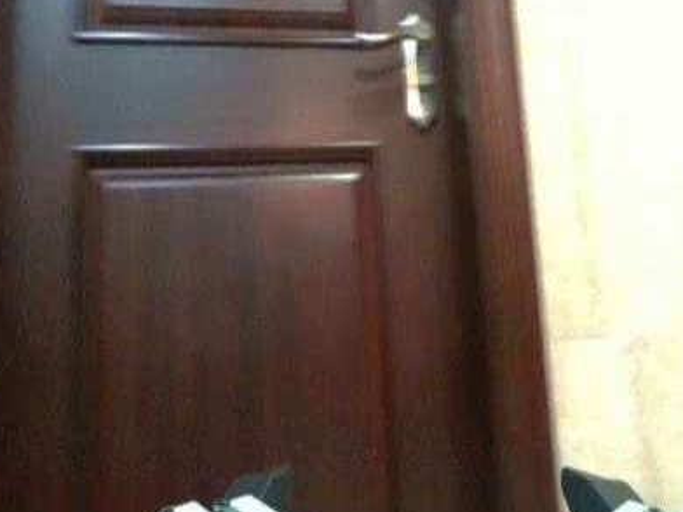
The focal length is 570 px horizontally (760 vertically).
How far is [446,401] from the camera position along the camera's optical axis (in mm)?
866

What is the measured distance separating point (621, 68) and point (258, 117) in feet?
1.904

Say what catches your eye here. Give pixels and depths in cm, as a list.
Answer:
- dark wooden door (236, 270): 88.7 cm

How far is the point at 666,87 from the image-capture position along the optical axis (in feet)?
2.878

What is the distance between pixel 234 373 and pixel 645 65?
74.1 cm

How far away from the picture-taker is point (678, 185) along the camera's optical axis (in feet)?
2.780

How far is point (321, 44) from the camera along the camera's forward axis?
37.99 inches

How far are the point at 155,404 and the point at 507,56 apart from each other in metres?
0.645

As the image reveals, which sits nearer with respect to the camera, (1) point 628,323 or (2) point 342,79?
(1) point 628,323

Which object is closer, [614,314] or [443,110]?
[614,314]

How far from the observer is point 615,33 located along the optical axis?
0.889 m

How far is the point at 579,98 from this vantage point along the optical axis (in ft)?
2.833

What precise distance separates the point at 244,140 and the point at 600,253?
0.562 metres

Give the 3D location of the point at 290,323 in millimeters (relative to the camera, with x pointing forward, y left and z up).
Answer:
(878, 76, -77)

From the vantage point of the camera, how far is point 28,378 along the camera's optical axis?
0.838 metres

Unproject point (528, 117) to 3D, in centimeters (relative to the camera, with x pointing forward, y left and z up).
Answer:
(85.3, -28.6, 15.8)

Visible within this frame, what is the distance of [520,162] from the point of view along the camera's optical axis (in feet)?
2.671

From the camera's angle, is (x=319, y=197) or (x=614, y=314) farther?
(x=319, y=197)
